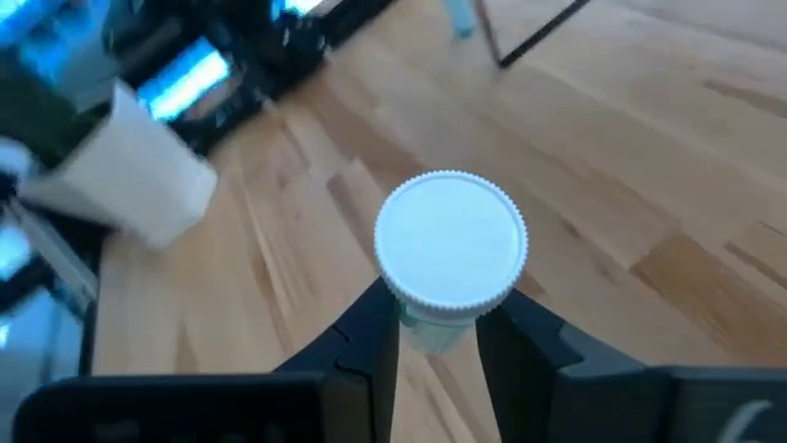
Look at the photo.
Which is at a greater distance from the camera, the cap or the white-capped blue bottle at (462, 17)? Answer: white-capped blue bottle
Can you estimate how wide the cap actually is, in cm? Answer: 2.5
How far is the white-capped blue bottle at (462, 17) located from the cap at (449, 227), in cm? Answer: 41.6
